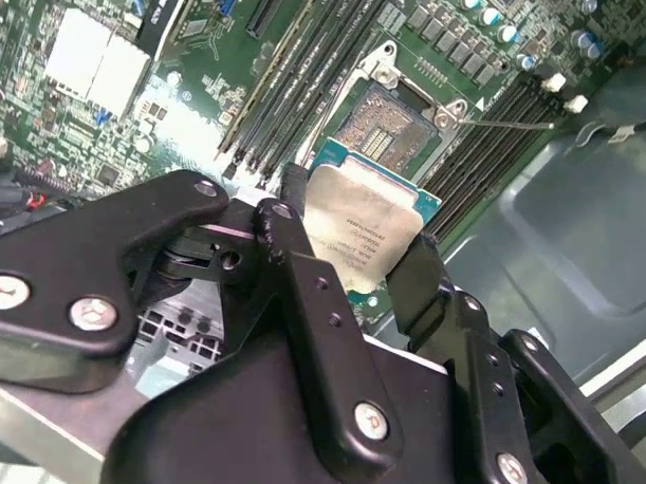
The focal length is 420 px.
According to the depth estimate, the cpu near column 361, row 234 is 14.4 cm from the camera.
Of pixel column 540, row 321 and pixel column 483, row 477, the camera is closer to pixel column 483, row 477.
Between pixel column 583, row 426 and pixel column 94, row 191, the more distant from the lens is pixel column 94, row 191.
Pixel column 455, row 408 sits 8.2 cm from the camera.
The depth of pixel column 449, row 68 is 24.4 cm.
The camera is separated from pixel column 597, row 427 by 9.1 cm.
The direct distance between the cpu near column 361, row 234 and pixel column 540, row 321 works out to 12.3 cm.
